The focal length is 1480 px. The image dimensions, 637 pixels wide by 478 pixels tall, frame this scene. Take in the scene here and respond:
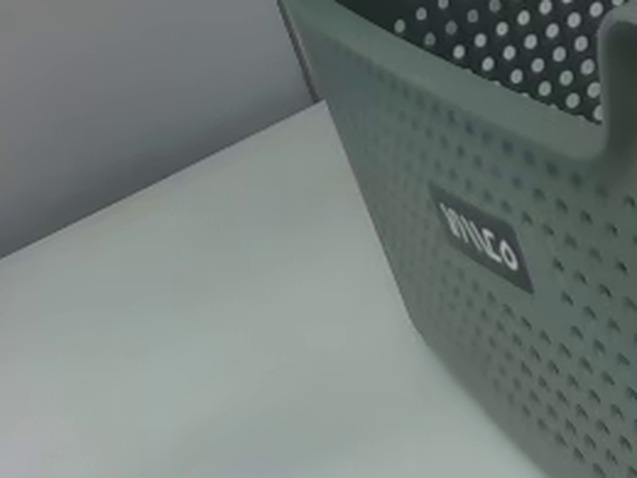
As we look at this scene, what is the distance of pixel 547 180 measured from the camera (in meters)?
0.343

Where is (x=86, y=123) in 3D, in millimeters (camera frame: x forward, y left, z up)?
(794, 123, 61)

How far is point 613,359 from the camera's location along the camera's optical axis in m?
0.358

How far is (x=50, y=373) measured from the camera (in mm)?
645

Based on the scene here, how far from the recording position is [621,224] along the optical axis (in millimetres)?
319

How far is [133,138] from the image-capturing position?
31.75 inches

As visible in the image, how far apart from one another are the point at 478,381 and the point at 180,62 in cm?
37.1

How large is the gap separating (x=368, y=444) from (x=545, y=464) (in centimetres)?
8.1

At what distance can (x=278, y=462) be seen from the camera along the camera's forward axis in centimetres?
52.5

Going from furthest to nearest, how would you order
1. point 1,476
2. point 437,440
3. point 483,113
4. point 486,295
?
point 1,476, point 437,440, point 486,295, point 483,113

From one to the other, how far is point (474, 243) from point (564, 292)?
2.00 inches

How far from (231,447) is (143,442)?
42 millimetres

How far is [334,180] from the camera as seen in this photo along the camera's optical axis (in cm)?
71.5

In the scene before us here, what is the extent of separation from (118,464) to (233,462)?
53 mm

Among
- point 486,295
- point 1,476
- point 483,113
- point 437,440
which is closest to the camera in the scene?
point 483,113

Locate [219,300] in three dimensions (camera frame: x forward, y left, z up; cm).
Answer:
(64.9, 4.4, -2.7)

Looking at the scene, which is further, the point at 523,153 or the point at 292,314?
the point at 292,314

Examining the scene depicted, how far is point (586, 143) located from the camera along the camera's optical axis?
1.007ft

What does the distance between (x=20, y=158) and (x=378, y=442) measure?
0.346 meters

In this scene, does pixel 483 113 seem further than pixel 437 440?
No

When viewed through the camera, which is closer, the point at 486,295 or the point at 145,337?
the point at 486,295

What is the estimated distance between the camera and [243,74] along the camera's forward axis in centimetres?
81.5

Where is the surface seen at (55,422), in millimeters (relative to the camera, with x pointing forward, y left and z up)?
(605, 107, -75)
